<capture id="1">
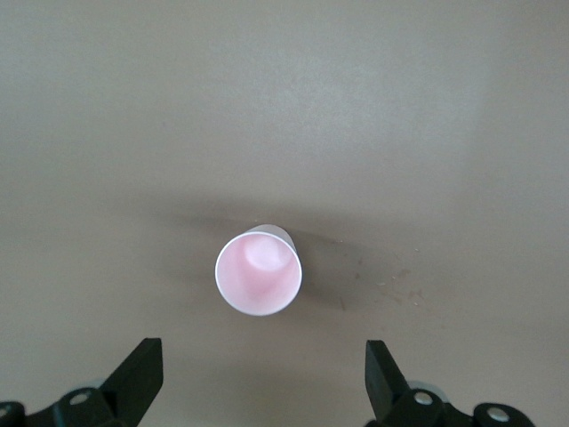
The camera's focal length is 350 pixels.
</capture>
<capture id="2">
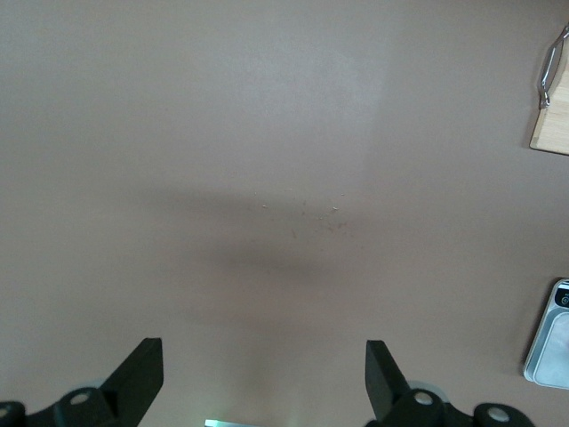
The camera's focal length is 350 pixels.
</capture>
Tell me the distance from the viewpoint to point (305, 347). Depth: 0.626 m.
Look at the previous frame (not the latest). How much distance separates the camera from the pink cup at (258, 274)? Estimated at 0.378 m.
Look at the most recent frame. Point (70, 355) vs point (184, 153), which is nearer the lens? Looks like point (184, 153).
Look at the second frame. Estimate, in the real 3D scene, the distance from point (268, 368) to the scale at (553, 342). I'd say 0.500 m.
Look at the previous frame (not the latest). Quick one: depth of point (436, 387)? 0.404 m, roughly.
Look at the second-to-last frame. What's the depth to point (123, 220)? Looks like 0.384 m.
